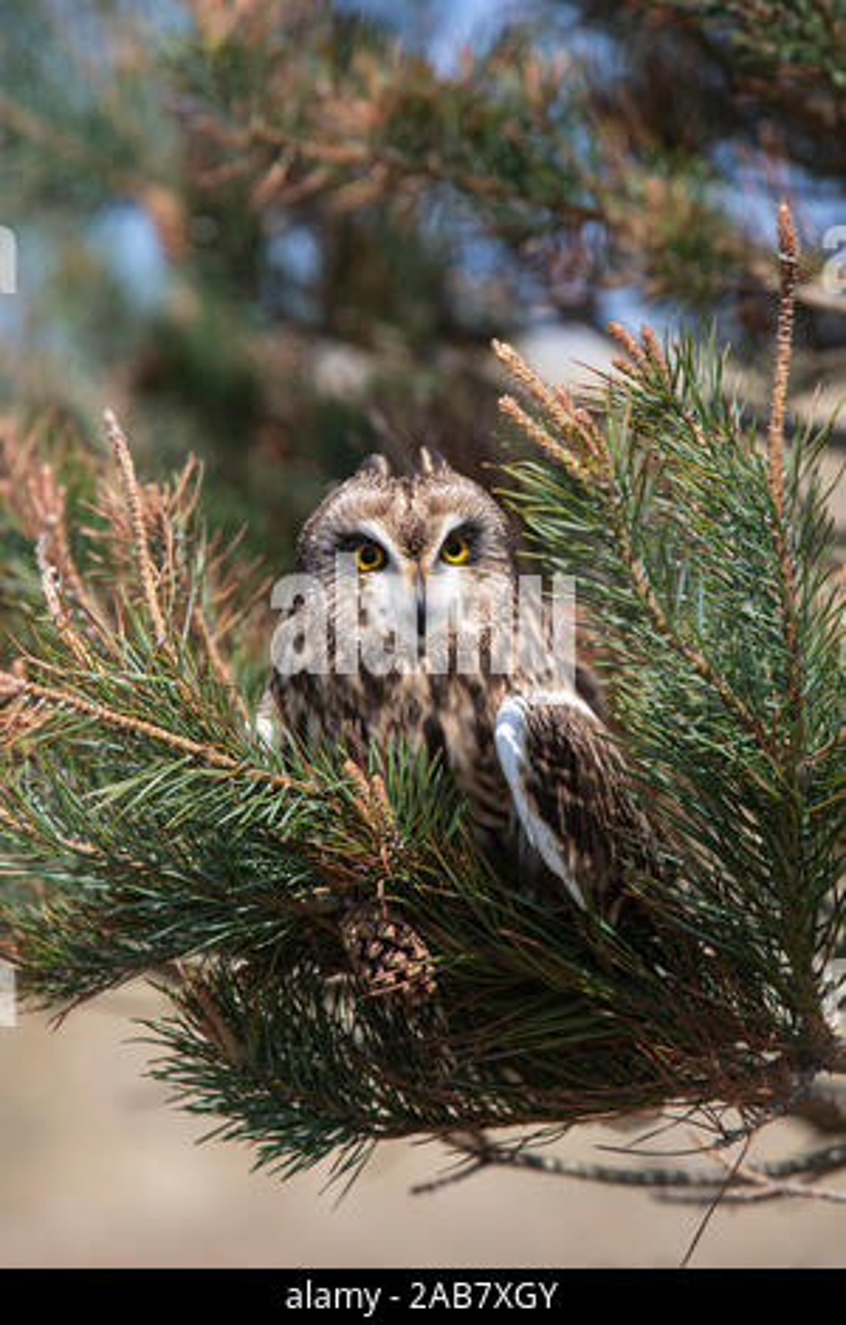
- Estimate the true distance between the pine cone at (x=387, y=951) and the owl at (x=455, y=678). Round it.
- 19 cm
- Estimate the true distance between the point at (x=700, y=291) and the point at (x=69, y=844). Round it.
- 48 cm
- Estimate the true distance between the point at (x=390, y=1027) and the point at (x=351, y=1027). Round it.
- 3 cm
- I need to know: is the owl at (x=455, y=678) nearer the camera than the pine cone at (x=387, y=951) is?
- nope
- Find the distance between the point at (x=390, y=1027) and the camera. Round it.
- 78 cm
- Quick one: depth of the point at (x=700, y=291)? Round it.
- 102 cm
